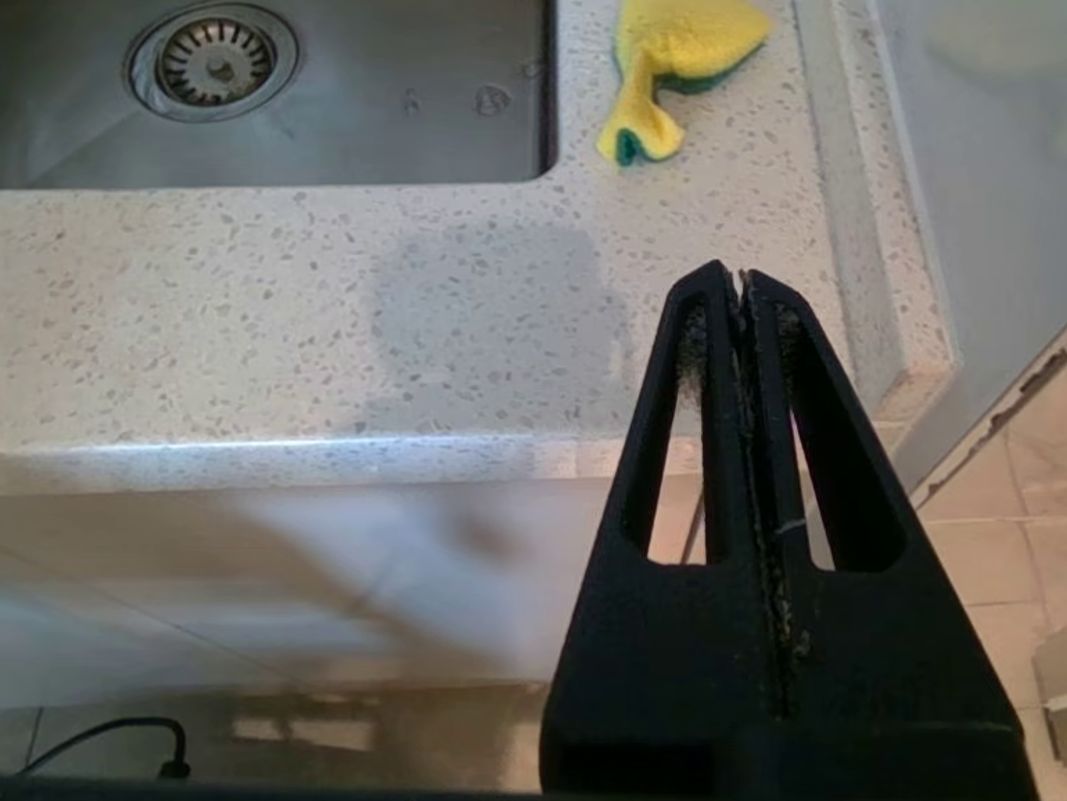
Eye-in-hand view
Measured horizontally, which is nearer the left border of the photo: the drain strainer at [214, 60] or the sponge at [694, 29]?
A. the drain strainer
B. the sponge
=> A. the drain strainer
If a sensor reports each object's distance from the lens in meters, which reading would be higher, the sponge at [694, 29] or the drain strainer at [214, 60]?
A. the sponge
B. the drain strainer
=> B. the drain strainer
Is a small rightward camera yaw a good way to centre the sponge at [694, 29]?
A. yes
B. no
=> A. yes
